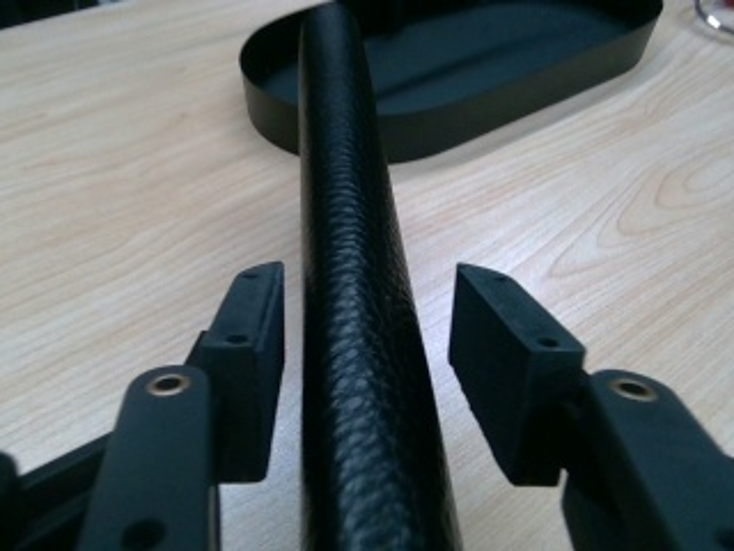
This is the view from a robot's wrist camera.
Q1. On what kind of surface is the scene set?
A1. The scene is set on a light-coloured surface with a wood-grain pattern.

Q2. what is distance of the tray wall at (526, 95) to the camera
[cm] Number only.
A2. 28.6

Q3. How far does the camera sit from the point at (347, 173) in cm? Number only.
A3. 11.8

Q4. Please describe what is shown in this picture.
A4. A dark two-fingered gripper is open on either side of a long, black object with a textured, leather-like surface, with a shallow black tray with rounded ends behind it on a light wood-grain surface.

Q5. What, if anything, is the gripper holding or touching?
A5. Nothing; its jaws are open.

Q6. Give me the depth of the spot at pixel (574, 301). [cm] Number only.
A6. 20.5

